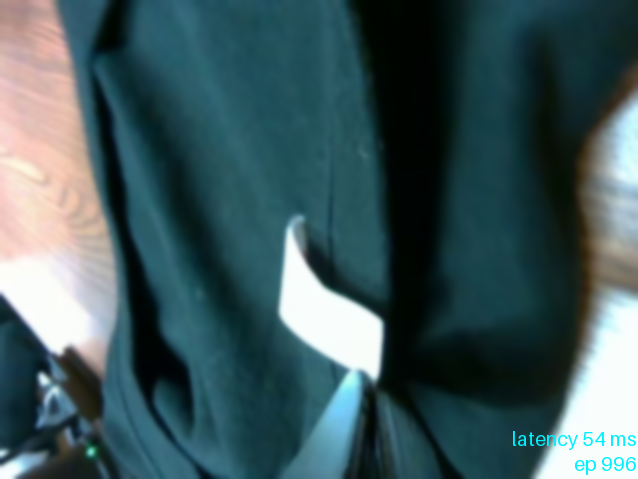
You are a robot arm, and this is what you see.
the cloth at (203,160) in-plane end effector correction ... Left: 7.0 centimetres, up: 2.6 centimetres.
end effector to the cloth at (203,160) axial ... 10.3 centimetres.
